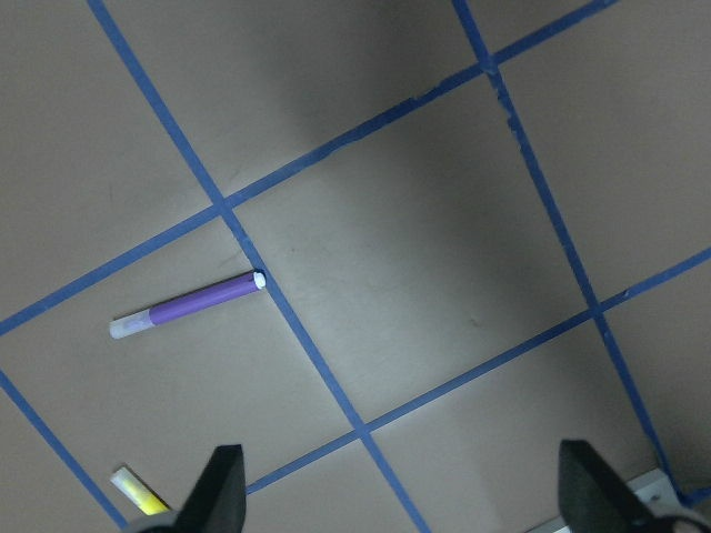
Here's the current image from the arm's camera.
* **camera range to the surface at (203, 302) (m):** 0.423
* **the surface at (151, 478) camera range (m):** 0.473
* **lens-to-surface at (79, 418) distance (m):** 0.452
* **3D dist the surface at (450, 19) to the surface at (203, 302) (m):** 0.296
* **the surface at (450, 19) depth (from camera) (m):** 0.394
